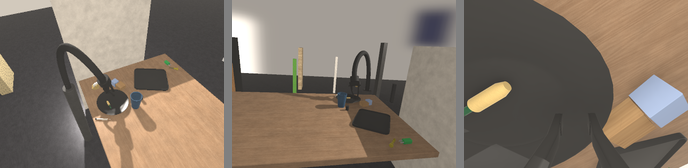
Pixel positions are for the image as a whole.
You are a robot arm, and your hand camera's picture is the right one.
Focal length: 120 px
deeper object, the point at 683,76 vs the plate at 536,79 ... point at 683,76
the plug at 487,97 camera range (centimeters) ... 9.4
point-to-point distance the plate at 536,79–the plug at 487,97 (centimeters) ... 3.9
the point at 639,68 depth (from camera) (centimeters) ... 13.8
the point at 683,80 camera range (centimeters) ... 17.2
